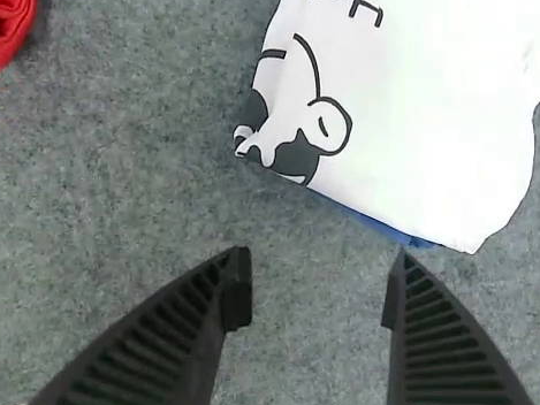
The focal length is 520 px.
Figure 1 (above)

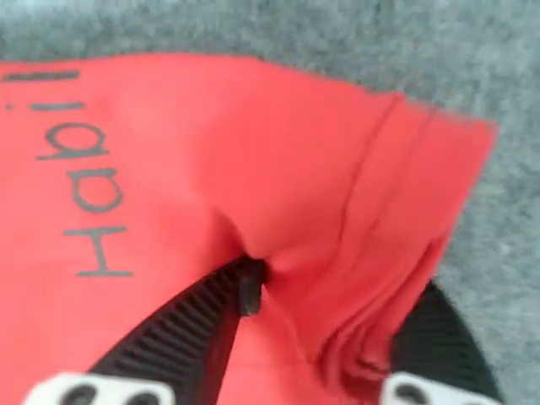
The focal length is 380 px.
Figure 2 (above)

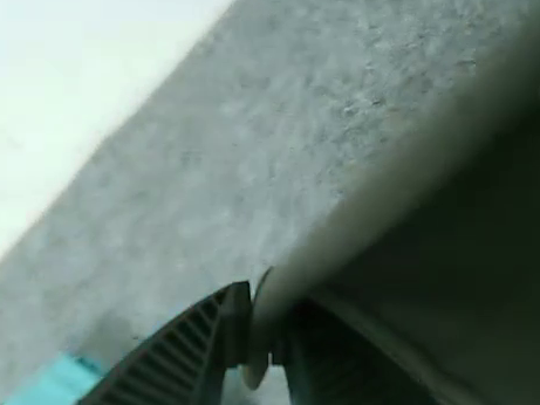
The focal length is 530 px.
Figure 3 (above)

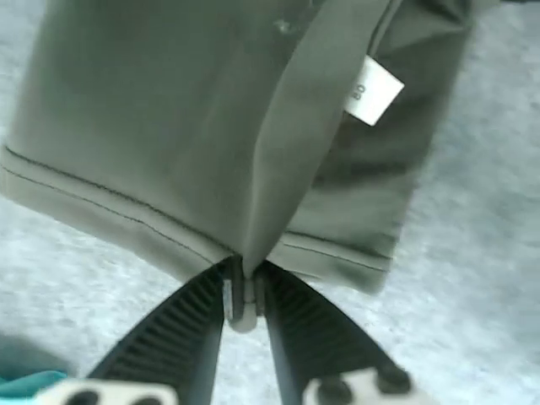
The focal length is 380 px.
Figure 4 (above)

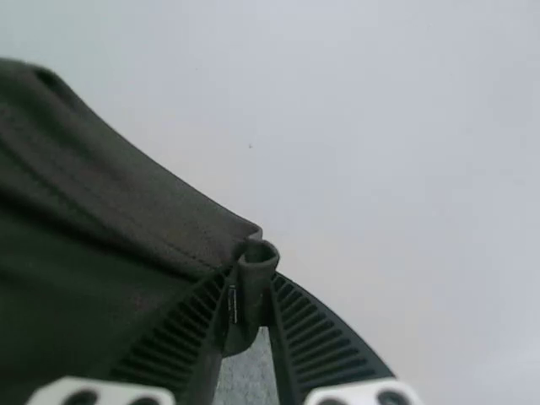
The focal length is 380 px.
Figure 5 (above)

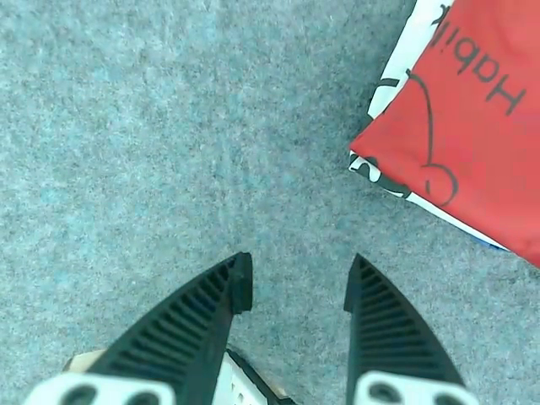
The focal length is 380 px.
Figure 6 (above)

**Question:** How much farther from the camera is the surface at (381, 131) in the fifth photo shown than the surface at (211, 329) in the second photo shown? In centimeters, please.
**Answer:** 21.8 centimeters

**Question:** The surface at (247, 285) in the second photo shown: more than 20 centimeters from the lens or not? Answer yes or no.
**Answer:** no

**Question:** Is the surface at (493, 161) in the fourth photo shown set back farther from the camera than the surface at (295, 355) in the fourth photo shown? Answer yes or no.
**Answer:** yes

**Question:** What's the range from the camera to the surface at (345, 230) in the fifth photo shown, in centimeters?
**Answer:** about 36.5 centimeters

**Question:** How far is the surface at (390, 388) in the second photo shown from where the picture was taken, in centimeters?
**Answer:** about 7.3 centimeters

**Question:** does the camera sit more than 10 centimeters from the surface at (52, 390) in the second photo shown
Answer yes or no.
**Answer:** no

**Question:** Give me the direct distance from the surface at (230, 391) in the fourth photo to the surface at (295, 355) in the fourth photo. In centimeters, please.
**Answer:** about 15.4 centimeters

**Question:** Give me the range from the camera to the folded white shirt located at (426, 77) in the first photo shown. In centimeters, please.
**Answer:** about 25.0 centimeters

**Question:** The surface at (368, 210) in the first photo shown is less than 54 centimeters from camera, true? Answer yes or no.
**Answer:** yes

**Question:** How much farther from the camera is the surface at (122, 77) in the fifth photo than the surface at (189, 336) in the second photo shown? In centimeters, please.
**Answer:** 20.9 centimeters

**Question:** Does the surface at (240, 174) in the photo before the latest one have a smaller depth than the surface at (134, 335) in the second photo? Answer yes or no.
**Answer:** no

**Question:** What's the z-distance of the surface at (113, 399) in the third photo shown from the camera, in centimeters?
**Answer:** about 9.2 centimeters

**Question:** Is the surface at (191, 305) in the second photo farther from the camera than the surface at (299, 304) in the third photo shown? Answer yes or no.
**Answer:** no

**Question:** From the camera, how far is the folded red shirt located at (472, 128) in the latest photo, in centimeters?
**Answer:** about 20.0 centimeters

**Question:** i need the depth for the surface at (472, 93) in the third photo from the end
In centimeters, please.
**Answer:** about 14.9 centimeters

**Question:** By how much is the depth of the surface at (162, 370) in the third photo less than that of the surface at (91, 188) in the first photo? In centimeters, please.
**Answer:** 16.5 centimeters

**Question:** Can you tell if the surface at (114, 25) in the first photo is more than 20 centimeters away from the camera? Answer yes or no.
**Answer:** yes

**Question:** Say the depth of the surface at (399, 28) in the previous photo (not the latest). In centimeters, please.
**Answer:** about 28.1 centimeters

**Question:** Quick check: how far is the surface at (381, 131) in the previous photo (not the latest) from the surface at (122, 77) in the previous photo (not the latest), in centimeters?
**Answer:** about 21.3 centimeters

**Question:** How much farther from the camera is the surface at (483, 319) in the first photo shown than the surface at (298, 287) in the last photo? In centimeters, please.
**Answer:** 6.5 centimeters

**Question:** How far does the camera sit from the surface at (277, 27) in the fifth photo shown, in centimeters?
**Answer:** about 28.7 centimeters

